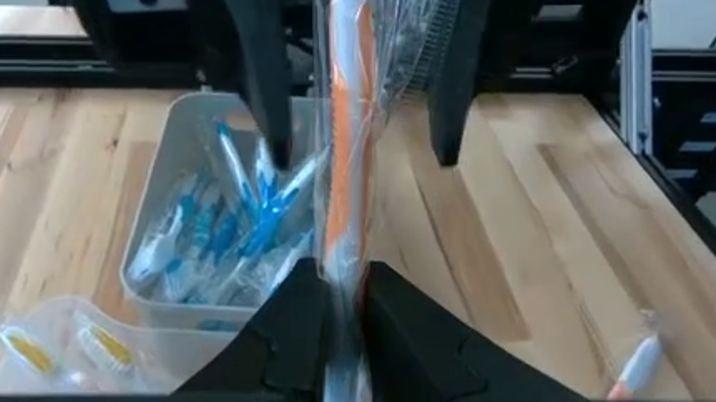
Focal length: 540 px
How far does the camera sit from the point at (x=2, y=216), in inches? roughly 15.4 inches
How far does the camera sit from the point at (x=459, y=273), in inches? roughly 16.5 inches
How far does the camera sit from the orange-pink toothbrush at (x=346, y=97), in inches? roughly 3.9 inches
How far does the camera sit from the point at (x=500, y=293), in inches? roughly 16.2 inches
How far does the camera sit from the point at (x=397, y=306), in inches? roughly 3.4 inches
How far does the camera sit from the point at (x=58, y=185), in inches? roughly 16.8 inches
